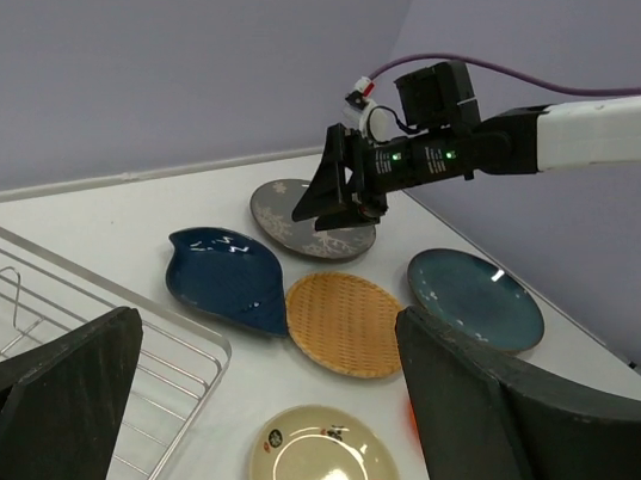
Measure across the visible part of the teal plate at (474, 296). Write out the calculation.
Real size ≈ 21.2 cm
Opposite edges: (411, 262), (543, 334)
Apparent size = sqrt((543 - 411)^2 + (334 - 262)^2) = 150 px
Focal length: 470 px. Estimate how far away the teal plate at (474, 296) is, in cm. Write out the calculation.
Depth = focal length * real size / apparent size = 470 * 21.2 / 150 = 66.4 cm
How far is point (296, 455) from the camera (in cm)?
46.2
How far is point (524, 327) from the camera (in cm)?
67.5
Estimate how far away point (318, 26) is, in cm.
81.8
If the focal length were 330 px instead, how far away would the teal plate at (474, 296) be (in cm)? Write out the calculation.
Depth = focal length * real size / apparent size = 330 * 21.2 / 150 = 46.6 cm
